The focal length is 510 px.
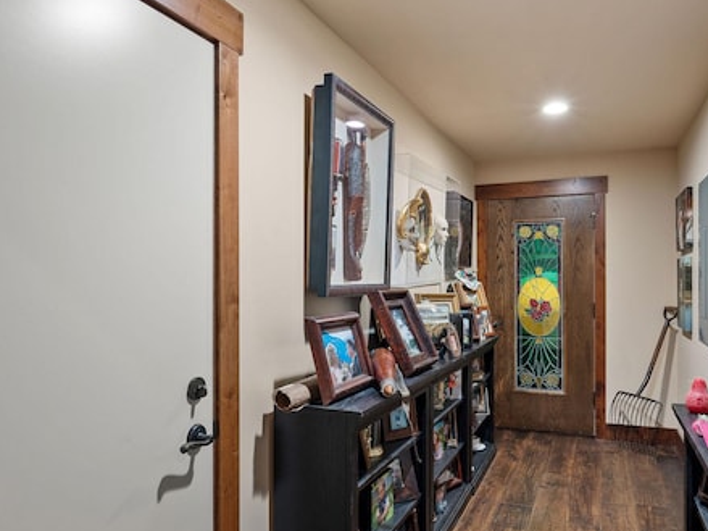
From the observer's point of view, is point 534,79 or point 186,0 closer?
point 186,0

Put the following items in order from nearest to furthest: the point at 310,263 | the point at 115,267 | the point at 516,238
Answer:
the point at 115,267 < the point at 310,263 < the point at 516,238

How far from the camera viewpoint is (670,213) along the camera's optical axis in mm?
3887

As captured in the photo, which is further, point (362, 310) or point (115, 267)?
point (362, 310)

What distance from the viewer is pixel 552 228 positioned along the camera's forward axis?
168 inches

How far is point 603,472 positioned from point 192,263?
126 inches

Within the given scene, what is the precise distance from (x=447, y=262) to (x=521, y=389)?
156 cm

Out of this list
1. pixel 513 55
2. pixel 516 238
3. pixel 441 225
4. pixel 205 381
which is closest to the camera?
pixel 205 381

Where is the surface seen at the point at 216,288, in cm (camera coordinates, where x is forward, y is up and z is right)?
(154, -7, -39)

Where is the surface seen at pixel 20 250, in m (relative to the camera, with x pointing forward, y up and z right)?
(1.06, 0.03, -0.64)

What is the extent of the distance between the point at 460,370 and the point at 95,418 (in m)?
2.19

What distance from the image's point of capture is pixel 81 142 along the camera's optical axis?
1.18 m

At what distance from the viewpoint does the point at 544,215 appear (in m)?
4.29

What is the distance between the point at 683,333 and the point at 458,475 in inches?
77.9

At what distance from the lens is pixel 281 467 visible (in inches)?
69.1

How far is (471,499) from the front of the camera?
299 cm

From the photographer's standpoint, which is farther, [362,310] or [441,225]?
[441,225]

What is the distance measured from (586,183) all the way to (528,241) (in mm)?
674

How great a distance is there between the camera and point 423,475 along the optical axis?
237cm

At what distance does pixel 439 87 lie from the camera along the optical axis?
2.84m

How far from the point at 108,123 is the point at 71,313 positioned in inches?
17.2

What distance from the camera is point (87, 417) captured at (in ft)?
3.85

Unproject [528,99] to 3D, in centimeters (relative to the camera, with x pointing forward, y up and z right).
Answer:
(294, 97, 103)
